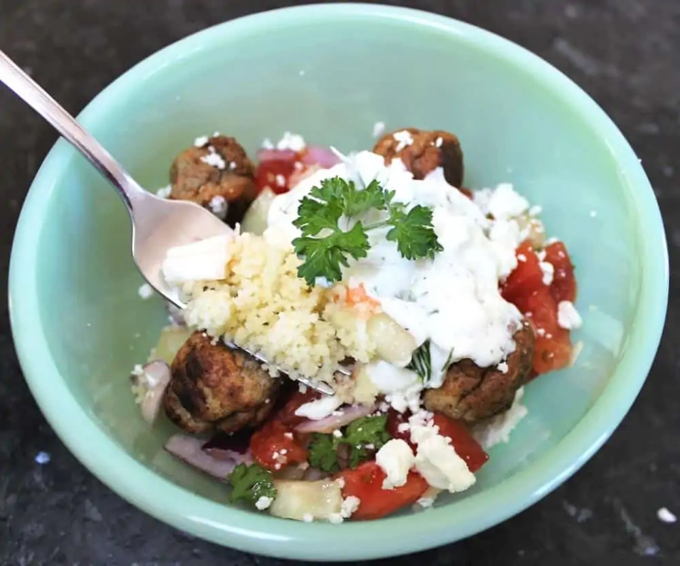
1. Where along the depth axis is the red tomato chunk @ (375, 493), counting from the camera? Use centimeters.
33.0 centimetres
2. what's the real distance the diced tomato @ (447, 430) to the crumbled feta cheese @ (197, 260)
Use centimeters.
8.4 centimetres
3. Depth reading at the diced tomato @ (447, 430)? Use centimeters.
34.0 centimetres
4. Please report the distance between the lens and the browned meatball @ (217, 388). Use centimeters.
33.5 centimetres
